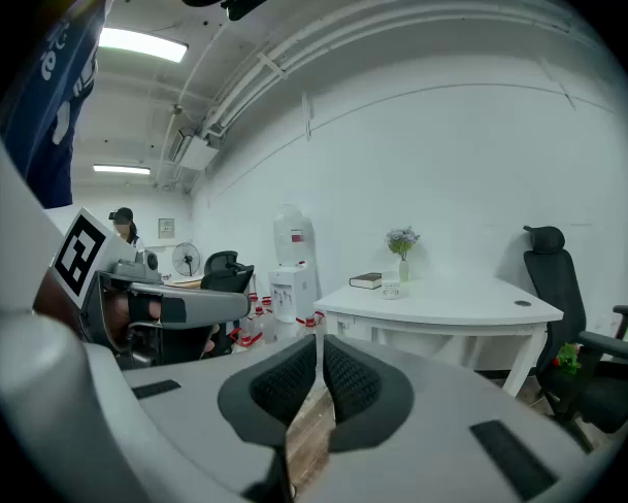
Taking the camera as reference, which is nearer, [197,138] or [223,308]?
[223,308]

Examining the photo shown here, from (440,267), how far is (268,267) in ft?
5.66

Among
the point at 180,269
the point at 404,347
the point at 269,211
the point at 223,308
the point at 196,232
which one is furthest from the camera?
the point at 196,232

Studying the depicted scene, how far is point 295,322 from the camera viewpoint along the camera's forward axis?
1187 mm

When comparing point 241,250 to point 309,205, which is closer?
point 309,205

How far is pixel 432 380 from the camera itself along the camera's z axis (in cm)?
4.2

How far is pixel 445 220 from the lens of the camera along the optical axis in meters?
0.80

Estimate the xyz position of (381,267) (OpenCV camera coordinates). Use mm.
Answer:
(485, 114, 1068)

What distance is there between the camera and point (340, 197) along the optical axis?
4.083 ft

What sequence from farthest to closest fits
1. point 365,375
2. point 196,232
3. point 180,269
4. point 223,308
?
point 196,232, point 180,269, point 223,308, point 365,375

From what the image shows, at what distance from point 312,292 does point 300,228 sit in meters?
0.58

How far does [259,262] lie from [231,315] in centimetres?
199.8

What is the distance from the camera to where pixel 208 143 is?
2.21m

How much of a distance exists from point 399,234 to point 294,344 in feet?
2.87

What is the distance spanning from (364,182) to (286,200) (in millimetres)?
862

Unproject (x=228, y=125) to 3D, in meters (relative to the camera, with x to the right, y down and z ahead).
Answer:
(-1.286, -1.895, 1.811)

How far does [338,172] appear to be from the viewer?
124.3cm

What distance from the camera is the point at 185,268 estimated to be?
363.3 centimetres

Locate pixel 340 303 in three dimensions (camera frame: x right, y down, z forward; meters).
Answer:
(0.111, 0.216, 0.619)

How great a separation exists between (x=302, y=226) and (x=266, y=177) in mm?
976

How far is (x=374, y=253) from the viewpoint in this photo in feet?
3.59

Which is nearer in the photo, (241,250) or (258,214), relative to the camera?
(258,214)

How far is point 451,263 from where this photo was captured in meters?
0.78
